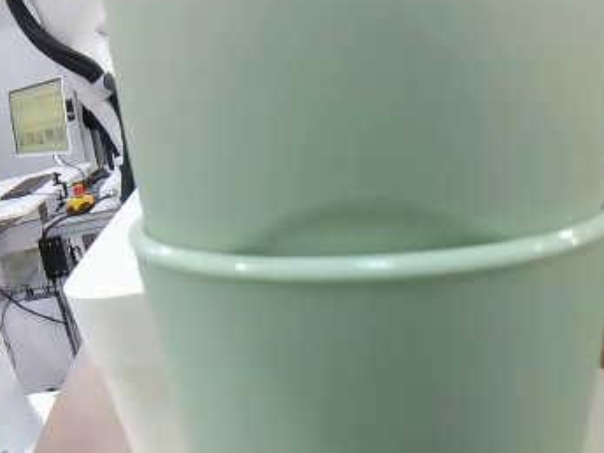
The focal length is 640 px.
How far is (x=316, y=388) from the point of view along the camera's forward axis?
70 mm

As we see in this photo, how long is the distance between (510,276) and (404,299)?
1.2cm

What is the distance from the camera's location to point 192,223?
72 mm

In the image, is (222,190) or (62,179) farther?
(62,179)

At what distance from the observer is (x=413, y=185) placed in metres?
0.063

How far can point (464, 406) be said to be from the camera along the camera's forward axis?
69mm

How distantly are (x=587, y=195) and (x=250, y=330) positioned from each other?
43mm

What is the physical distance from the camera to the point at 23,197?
2.595m

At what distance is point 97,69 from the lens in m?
0.732

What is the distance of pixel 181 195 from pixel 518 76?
4.0 cm

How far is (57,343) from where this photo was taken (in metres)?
2.457

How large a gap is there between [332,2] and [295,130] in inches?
0.53

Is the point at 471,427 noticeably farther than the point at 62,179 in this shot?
No

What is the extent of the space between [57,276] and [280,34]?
253.1 cm

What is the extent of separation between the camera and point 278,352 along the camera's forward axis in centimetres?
7.0

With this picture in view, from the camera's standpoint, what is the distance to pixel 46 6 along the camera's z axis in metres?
0.693

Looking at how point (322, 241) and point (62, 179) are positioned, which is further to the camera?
point (62, 179)

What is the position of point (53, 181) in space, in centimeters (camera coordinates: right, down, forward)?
(-119.4, -23.7, 287.5)

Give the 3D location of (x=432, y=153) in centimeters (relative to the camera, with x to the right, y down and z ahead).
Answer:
(1.3, -0.8, 6.2)

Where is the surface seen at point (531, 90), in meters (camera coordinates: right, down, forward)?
(0.024, -0.015, 0.063)

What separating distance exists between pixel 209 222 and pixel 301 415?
2.5cm
